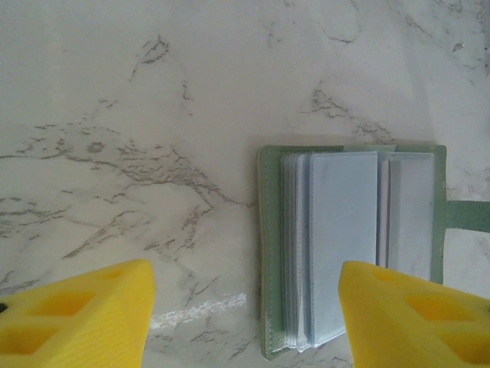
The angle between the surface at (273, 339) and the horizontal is 6°.
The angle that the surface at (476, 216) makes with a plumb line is 2°.
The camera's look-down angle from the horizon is 61°.
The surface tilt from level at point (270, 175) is 26°.
